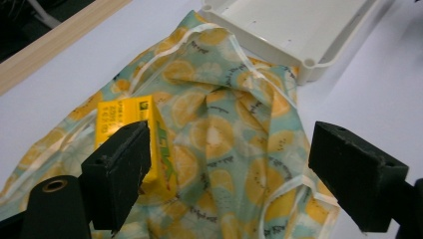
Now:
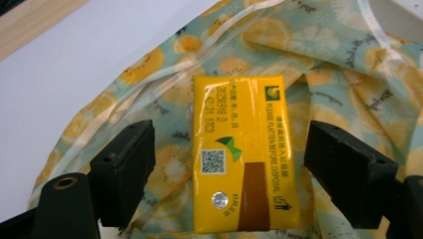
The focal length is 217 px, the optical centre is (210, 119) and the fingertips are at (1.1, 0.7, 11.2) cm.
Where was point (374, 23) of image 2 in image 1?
[244, 56]
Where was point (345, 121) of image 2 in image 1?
[229, 123]
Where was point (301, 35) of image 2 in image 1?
[201, 69]
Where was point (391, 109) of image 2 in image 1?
[263, 111]
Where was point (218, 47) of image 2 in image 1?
[145, 84]
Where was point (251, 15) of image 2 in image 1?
[162, 60]
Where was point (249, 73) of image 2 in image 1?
[170, 100]
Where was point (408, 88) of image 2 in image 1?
[267, 95]
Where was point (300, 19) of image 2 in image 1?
[199, 58]
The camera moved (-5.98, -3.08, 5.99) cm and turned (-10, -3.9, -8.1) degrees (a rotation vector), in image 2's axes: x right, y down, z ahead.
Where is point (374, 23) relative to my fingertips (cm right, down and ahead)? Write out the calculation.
In image 1: (244, 56)
Lens distortion: small
With the camera's turn undone = (244, 56) rotated by (10, 3.9, 8.1) degrees = (274, 18)
Shift in x = 274 - 374 = -100 px
Pixels from centre = 274 - 210 = 64 px
Depth = (focal length * move right - pixels from centre * move ahead) / shift = (217 * (-5.98) - 64 * 5.99) / (-100) = (-1297.66 - 383.36) / (-100) = -1681.02 / (-100) = 16.8 cm
Right of the camera ~ 12.9 cm
Down from the camera ~ -7.5 cm
From the fingertips = (right, down, depth) - fingertips = (12.9, -7.5, 16.8) - (1.1, 0.7, 11.2) = (11.8, -8.2, 5.6) cm
Between the fingers? no
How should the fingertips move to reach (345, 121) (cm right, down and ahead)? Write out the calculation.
In image 1: (229, 123)
Lens distortion: small
With the camera's turn undone = (229, 123) rotated by (10, 3.9, 8.1) degrees = (246, 89)
Shift in x = 246 - 345 = -99 px
Pixels from centre = 246 - 210 = 36 px
Depth = (focal length * move right - pixels from centre * move ahead) / shift = (217 * (-5.98) - 36 * 5.99) / (-99) = (-1297.66 - 215.64) / (-99) = -1513.3 / (-99) = 15.3 cm
Right of the camera = (x - centre x) * depth / focal length = (345 - 210) * 15.3 / 217 = 9.5 cm
Down from the camera = (y - centre y) * depth / focal length = (121 - 119) * 15.3 / 217 = 0.1 cm
From the fingertips = (right, down, depth) - fingertips = (9.5, 0.1, 15.3) - (1.1, 0.7, 11.2) = (8.4, -0.6, 4.1) cm
Between the fingers? no
